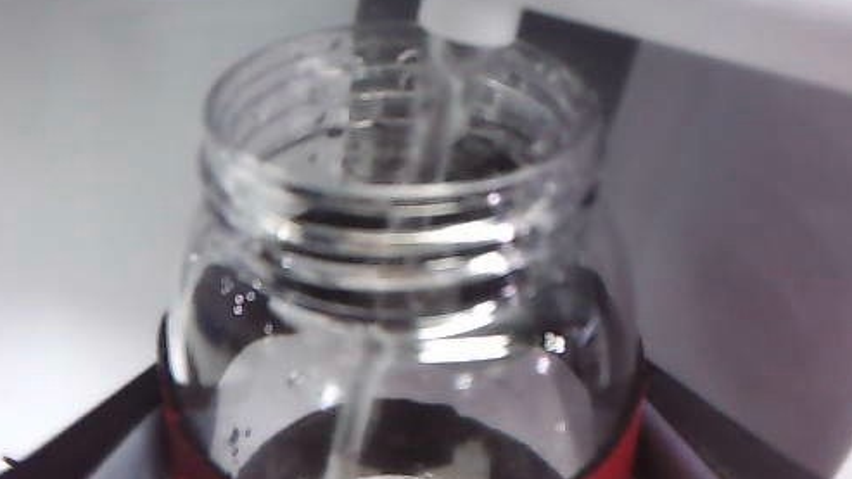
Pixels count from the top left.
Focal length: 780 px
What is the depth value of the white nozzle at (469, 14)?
Depth: 83 mm.
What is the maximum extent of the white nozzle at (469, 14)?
I make the white nozzle at (469, 14) about 11 mm.
